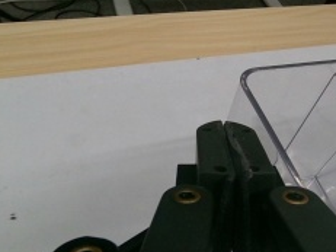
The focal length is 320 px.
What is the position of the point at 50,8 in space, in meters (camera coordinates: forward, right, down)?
(1.415, -0.488, -0.492)

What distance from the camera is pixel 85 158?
0.659ft

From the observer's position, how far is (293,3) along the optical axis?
1631 millimetres

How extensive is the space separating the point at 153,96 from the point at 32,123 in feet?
0.27

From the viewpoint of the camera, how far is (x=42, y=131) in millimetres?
211

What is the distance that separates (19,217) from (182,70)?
6.13 inches

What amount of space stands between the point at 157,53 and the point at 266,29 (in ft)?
0.43

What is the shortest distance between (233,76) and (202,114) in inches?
2.04

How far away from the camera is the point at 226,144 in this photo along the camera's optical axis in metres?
0.10

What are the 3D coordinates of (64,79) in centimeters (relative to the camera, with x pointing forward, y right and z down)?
(24.3, -7.5, -3.4)

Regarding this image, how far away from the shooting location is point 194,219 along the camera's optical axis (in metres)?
0.07

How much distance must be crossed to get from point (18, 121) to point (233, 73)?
0.16 m

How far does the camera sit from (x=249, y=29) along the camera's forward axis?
0.34 metres

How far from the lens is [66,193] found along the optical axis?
7.28 inches

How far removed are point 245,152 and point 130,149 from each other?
127mm

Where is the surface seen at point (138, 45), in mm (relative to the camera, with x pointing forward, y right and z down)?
(304, -26, -74)

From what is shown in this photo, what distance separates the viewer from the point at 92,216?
177mm

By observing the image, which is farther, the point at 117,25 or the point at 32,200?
the point at 117,25

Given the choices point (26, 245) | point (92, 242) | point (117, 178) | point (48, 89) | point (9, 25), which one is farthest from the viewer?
point (9, 25)

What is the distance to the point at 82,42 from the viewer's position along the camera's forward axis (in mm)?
299

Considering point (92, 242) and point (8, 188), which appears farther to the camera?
point (8, 188)

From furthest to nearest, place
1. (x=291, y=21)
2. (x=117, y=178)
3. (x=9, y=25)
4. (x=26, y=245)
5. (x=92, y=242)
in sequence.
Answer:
(x=291, y=21) → (x=9, y=25) → (x=117, y=178) → (x=26, y=245) → (x=92, y=242)

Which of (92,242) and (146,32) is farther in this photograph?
(146,32)
